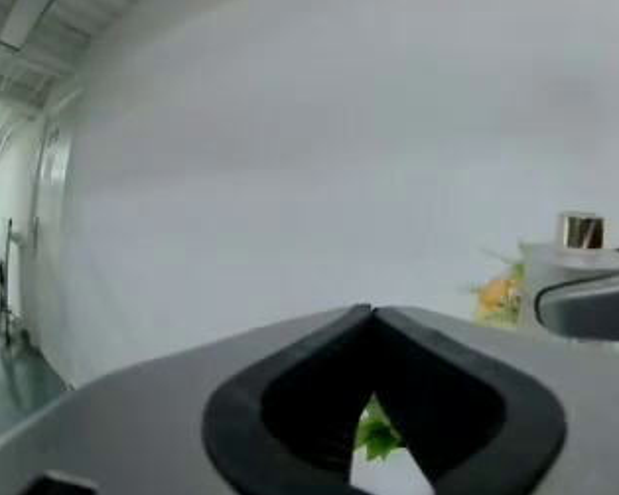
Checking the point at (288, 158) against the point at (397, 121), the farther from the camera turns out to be the point at (288, 158).
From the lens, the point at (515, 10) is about 0.47 m away.
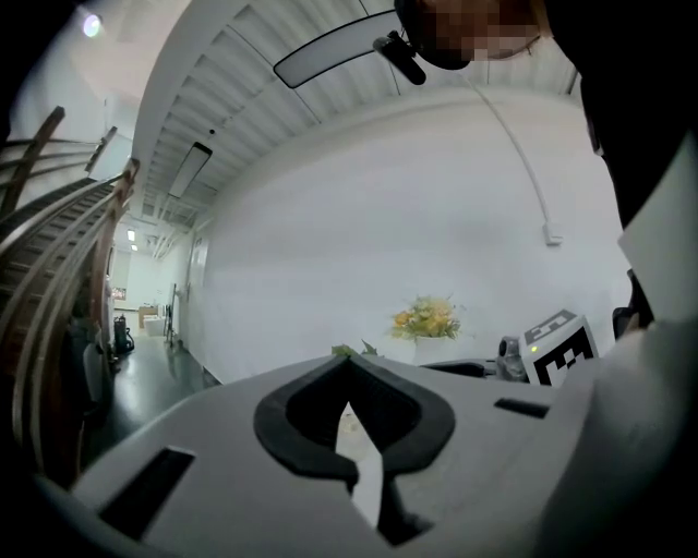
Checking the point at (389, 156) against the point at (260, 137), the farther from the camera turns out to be the point at (260, 137).
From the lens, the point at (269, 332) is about 1.05 m away.
